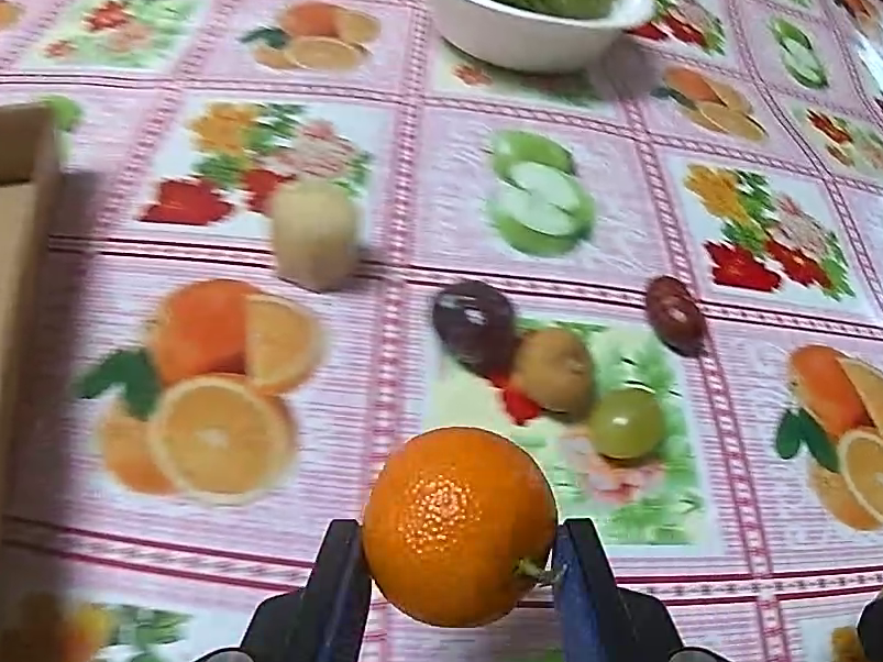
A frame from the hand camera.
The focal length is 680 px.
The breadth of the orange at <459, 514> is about 3 centimetres.
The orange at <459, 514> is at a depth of 11 centimetres.
